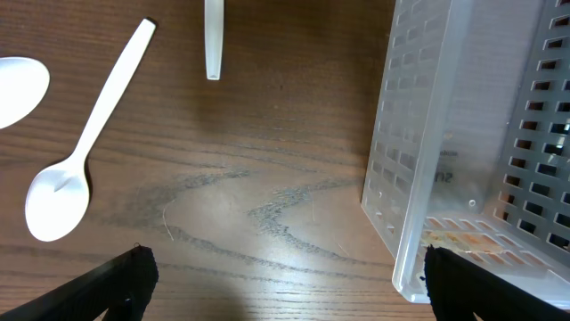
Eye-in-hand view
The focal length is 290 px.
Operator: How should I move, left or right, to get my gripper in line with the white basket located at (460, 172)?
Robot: The lateral correction needed for the white basket located at (460, 172) is to the right.
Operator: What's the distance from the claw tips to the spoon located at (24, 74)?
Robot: The gap between the jaw tips and the spoon located at (24, 74) is about 20.0 centimeters.
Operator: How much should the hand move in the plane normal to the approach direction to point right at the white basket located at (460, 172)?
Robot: To line the gripper up with the white basket located at (460, 172) in its own frame, it should move 13.2 centimeters right and 3.3 centimeters down.
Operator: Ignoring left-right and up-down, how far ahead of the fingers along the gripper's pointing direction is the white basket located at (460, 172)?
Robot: The axial distance from the jaws to the white basket located at (460, 172) is 12.3 centimeters.
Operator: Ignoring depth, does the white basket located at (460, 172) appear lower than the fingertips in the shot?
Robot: No.
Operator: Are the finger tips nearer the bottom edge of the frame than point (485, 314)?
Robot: No.
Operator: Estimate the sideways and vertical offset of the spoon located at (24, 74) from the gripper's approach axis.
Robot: The in-plane displacement from the gripper axis to the spoon located at (24, 74) amounts to 16.1 centimeters left and 4.2 centimeters up.
